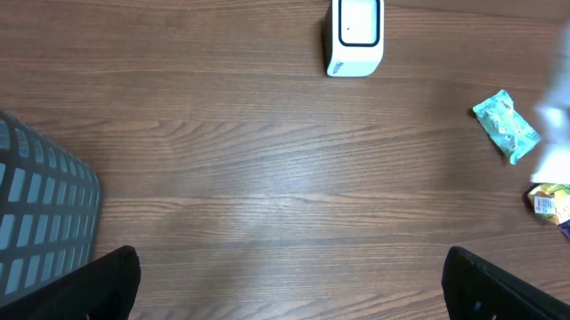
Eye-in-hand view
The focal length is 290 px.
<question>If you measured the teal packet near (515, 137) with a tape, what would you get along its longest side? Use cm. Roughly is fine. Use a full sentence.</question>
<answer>The longest visible dimension of the teal packet near (515, 137) is 12 cm.</answer>
